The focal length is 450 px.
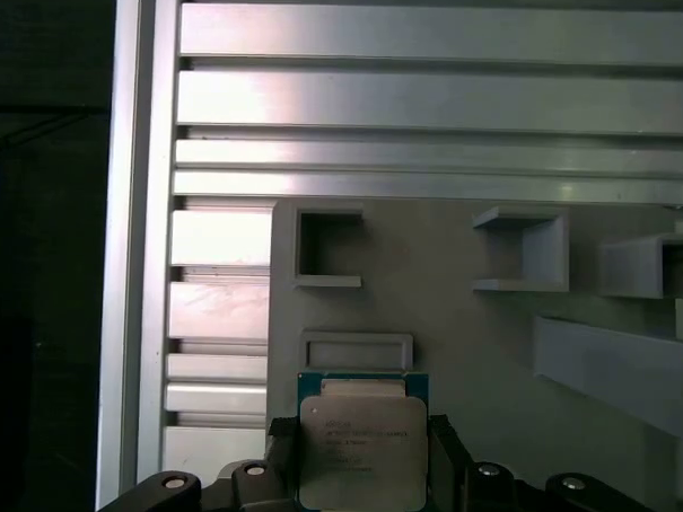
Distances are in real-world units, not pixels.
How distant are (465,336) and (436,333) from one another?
0.052ft

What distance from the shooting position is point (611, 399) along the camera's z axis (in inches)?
6.85

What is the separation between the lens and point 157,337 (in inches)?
9.71

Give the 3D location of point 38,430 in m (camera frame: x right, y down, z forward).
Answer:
(-0.736, 0.425, 1.065)

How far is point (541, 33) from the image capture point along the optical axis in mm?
254

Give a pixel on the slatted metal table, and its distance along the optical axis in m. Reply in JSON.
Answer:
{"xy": [429, 97], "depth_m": 0.253}

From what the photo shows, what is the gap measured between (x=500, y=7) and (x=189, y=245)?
0.223 m

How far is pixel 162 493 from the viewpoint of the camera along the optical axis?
0.097 meters

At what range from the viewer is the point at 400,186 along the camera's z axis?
25.1 cm

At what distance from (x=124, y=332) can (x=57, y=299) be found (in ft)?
3.385

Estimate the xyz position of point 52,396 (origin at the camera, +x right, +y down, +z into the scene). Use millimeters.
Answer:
(-706, 344, 1072)

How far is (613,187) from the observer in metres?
0.251

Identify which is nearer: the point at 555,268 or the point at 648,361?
the point at 648,361

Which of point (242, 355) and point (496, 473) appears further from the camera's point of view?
point (242, 355)

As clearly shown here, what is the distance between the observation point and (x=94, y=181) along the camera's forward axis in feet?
3.639

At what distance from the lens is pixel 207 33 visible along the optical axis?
25.5 centimetres

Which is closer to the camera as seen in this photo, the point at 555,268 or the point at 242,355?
the point at 555,268

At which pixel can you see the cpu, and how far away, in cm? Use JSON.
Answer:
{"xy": [360, 448], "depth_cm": 14.7}

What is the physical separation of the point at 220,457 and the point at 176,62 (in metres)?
0.223
